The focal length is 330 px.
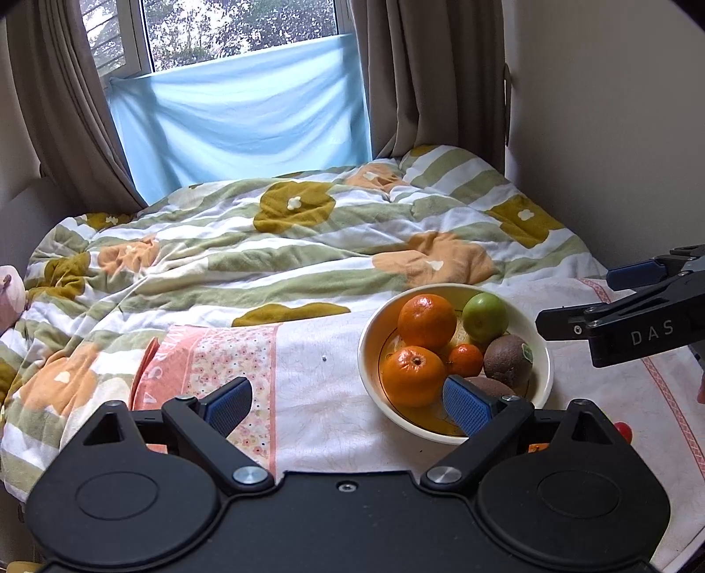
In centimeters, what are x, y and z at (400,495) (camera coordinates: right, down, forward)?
(1.0, 3.7, 5.7)

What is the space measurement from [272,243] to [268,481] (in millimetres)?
834

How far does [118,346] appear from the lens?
668 mm

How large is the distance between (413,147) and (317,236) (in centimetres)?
64.9

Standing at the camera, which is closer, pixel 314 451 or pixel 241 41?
pixel 314 451

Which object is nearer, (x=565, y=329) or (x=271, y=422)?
(x=565, y=329)

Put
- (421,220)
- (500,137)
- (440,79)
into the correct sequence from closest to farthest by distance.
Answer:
(421,220) → (440,79) → (500,137)

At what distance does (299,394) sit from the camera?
0.33 m

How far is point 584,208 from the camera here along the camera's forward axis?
87.1 centimetres

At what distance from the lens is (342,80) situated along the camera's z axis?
1186 millimetres

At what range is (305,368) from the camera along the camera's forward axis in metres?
0.35

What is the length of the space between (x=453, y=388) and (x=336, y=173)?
1.20m

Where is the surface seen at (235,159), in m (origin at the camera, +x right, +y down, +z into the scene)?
(-0.517, -0.673, 1.341)

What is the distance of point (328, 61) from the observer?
1.12 meters

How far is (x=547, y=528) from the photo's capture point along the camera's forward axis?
0.04m

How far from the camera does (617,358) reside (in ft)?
0.35

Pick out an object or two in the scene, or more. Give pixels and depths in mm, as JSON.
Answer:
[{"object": "cream bowl", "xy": [541, 379], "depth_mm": 276}, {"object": "striped flowered quilt", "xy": [273, 247], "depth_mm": 835}, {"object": "small mandarin", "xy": [465, 359], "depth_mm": 293}, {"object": "green apple", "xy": [485, 317], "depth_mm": 316}]

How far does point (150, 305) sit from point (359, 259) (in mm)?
562
